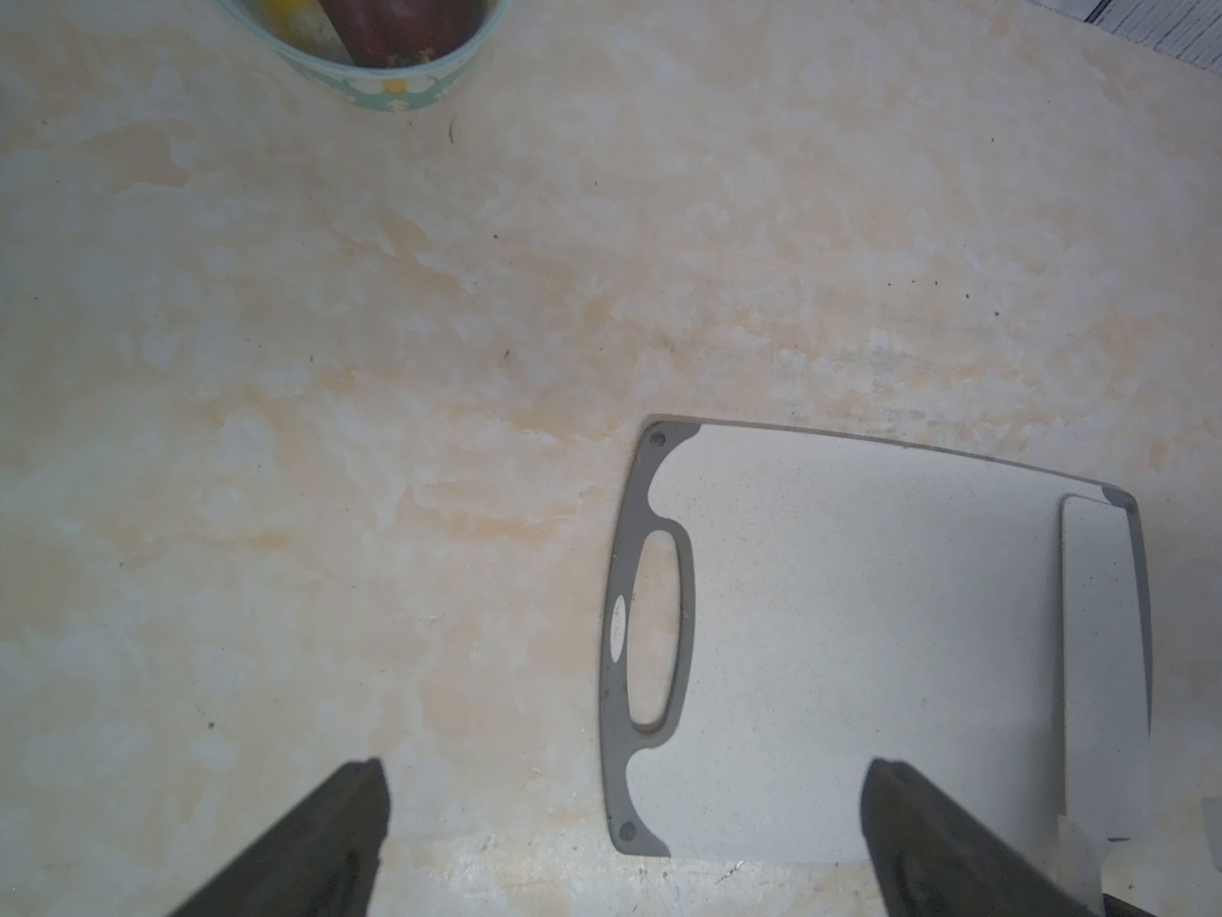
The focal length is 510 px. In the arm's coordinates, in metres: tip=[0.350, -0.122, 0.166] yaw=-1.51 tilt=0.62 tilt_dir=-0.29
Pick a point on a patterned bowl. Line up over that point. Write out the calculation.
Patterned bowl: at (382, 79)
Where the gripper would land: (529, 627)
Gap right in the image: about -0.064 m
Gap up in the image: about 0.203 m
Image right, in the arm's axes = (cos(yaw), sin(yaw)) = (cos(-1.51), sin(-1.51)) = (0.061, -0.998)
Image up, in the arm's axes = (-sin(yaw), cos(yaw)) = (0.998, 0.061)
Move = gap right * image right + gap up * image up = -0.064 * (0.061, -0.998) + 0.203 * (0.998, 0.061) = (0.199, 0.076) m
Goal = tip + move = (0.350, -0.122) + (0.199, 0.076) = (0.549, -0.046) m
Length of the move = sqrt(0.199^2 + 0.076^2) = 0.213 m
Already lined up (within 0.02 m)? 0.213 >= 0.02, so no
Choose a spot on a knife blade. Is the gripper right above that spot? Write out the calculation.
Knife blade: at (1100, 635)
Where the gripper would land: (529, 627)
Gap right in the image: about 0.345 m
Gap up in the image: about -0.017 m
Image right, in the arm's axes = (cos(yaw), sin(yaw)) = (cos(-1.51), sin(-1.51)) = (0.061, -0.998)
Image up, in the arm's axes = (-sin(yaw), cos(yaw)) = (0.998, 0.061)
Move = gap right * image right + gap up * image up = 0.345 * (0.061, -0.998) + (-0.017) * (0.998, 0.061) = (0.004, -0.345) m
Goal = tip + move = (0.350, -0.122) + (0.004, -0.345) = (0.354, -0.467) m
Length of the move = sqrt(0.004^2 + (-0.345)^2) = 0.345 m
Lined up (within 0.02 m)? 0.345 >= 0.02, so no
